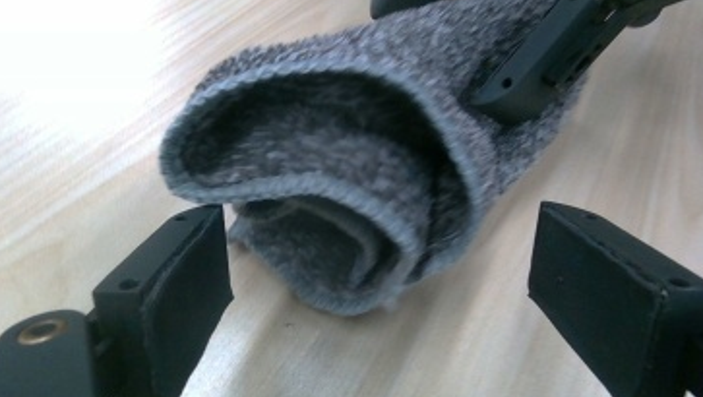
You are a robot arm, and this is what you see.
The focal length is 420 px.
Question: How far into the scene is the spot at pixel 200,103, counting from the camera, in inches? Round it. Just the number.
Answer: 4

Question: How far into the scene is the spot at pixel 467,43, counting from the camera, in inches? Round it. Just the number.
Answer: 5

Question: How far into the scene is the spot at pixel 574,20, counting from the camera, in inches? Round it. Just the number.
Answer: 4

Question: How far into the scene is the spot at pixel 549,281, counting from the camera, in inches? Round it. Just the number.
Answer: 3

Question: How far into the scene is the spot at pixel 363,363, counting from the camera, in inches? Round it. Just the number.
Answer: 5

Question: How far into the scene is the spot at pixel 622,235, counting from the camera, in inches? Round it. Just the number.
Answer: 3

